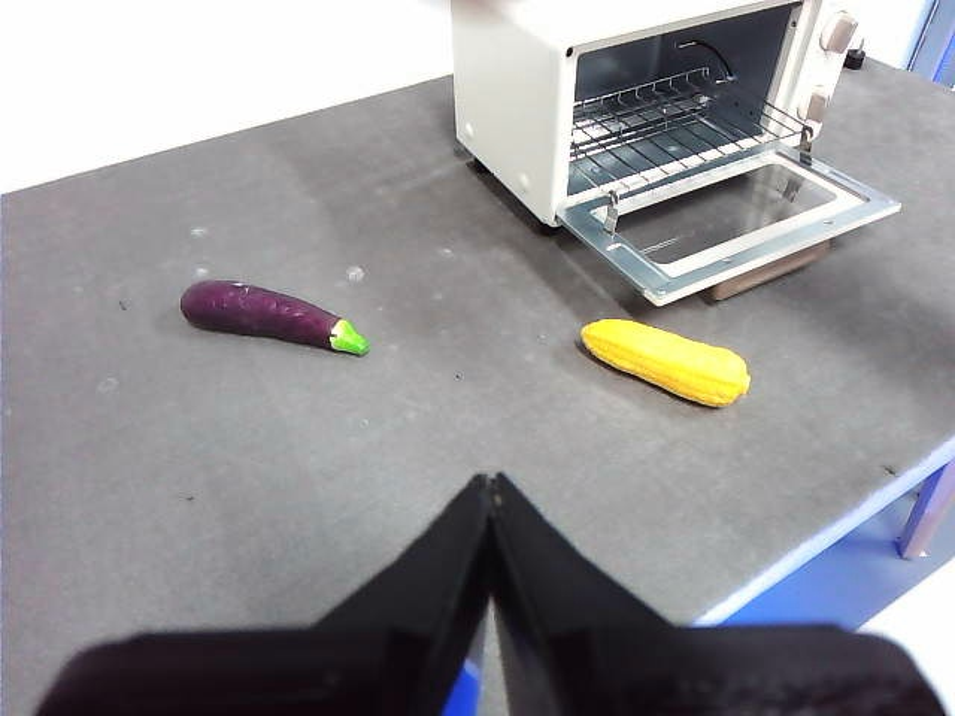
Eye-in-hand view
end effector tip to the corn distance - 41.3 centimetres
